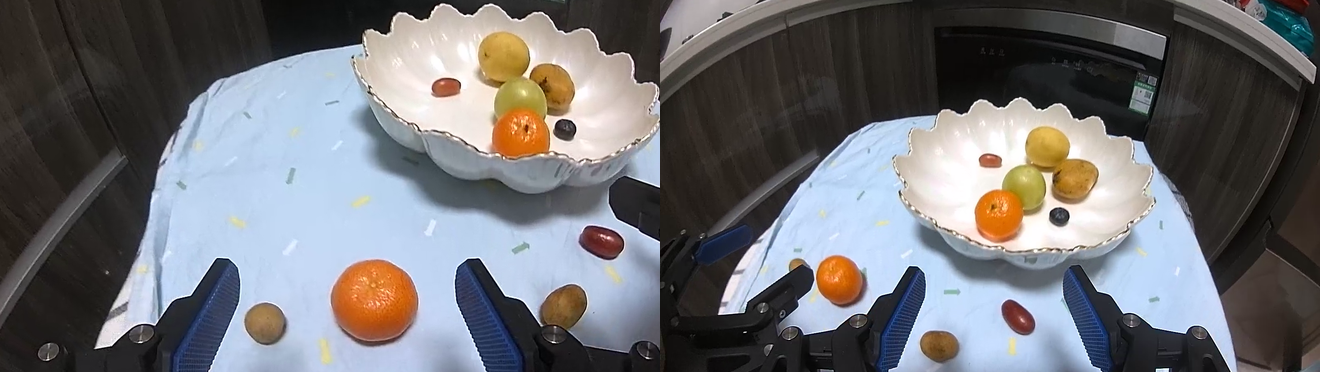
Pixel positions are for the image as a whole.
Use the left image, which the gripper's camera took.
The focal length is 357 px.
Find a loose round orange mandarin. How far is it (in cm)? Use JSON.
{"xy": [374, 300], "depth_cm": 16.6}
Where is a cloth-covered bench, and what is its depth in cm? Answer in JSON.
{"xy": [247, 181], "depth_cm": 28.1}
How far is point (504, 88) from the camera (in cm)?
27.3
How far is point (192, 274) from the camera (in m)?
0.219
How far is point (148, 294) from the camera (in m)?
0.204
